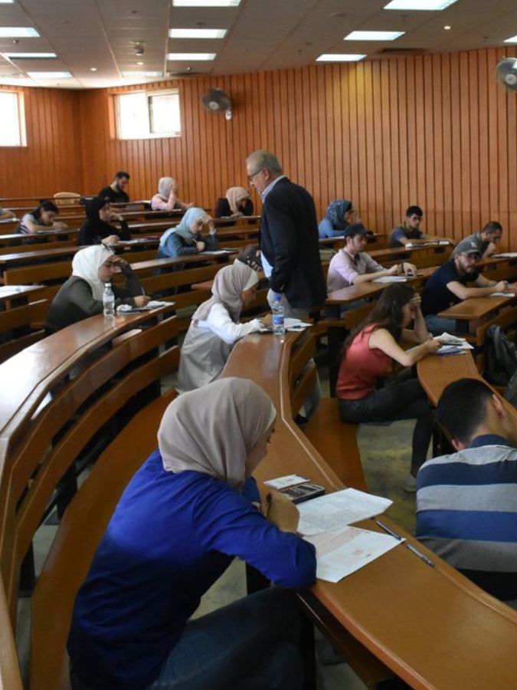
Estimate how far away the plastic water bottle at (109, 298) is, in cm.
535.9
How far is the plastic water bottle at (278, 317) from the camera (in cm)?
533.2
